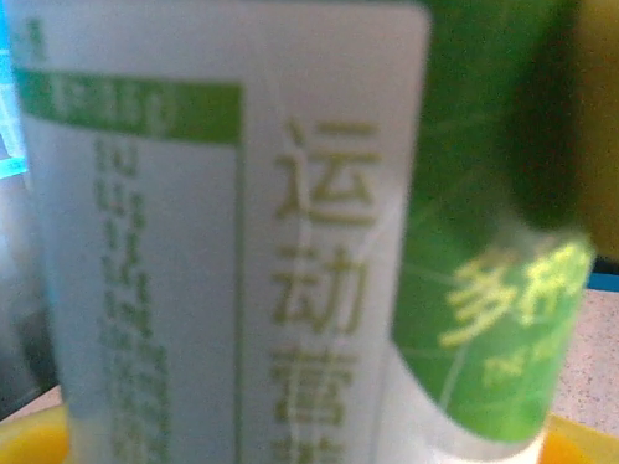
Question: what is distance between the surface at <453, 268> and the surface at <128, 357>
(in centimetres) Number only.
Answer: 3.2

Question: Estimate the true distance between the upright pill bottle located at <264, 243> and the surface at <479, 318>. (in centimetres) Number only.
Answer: 2.1

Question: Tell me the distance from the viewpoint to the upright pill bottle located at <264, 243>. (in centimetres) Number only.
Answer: 4.3

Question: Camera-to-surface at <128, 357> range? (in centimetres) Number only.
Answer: 4.7

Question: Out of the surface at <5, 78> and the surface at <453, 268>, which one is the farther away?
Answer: surface at <5, 78>

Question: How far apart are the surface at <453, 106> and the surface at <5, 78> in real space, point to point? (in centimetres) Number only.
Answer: 58.1

